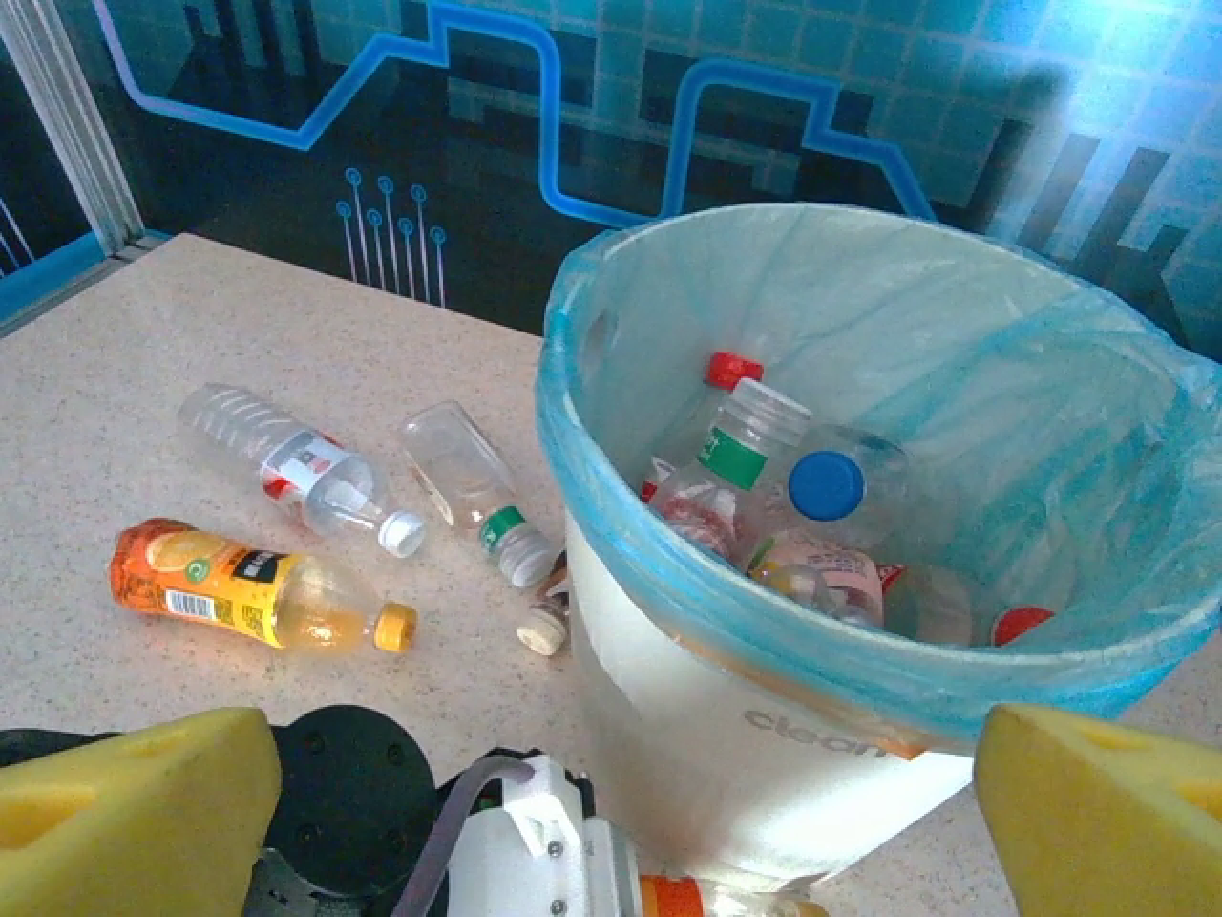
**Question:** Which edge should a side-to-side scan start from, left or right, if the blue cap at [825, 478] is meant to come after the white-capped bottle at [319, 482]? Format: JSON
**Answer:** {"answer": "left"}

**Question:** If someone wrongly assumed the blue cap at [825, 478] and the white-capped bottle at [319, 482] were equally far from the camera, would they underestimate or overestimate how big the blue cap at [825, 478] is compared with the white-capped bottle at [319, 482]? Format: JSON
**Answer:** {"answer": "overestimate"}

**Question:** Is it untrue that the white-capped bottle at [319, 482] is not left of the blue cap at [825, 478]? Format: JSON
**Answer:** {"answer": "yes"}

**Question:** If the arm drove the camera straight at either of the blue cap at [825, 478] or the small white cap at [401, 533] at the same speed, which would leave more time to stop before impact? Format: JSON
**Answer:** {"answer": "the small white cap"}

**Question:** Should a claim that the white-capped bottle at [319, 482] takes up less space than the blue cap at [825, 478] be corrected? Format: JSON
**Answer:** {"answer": "yes"}

